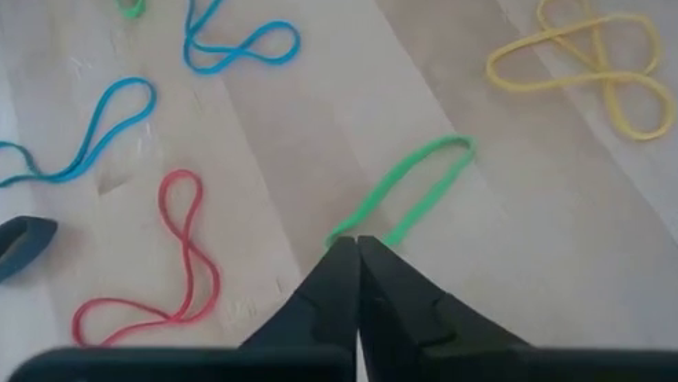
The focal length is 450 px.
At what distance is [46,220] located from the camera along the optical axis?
246mm

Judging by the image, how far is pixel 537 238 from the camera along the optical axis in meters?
0.19

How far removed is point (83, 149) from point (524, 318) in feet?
0.83

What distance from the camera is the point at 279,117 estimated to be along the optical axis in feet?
0.77

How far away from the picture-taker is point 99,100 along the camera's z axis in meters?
0.27

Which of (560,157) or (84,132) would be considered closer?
(560,157)

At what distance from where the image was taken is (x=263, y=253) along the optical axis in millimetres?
217

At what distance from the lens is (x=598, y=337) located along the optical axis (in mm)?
177

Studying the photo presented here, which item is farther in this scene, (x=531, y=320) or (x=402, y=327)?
(x=531, y=320)

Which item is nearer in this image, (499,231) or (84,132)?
(499,231)

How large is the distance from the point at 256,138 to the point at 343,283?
16.5cm

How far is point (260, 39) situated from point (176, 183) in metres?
0.09

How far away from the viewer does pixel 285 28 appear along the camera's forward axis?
0.25 m

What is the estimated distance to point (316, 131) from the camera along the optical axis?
227 millimetres

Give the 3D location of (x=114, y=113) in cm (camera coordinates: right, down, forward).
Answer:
(-13.6, -4.7, 26.1)

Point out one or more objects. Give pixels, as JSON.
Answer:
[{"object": "green band", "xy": [410, 188]}]

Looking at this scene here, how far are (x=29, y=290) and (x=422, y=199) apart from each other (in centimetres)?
22.6

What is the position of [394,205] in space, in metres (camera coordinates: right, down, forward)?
(0.025, 0.007, 0.209)
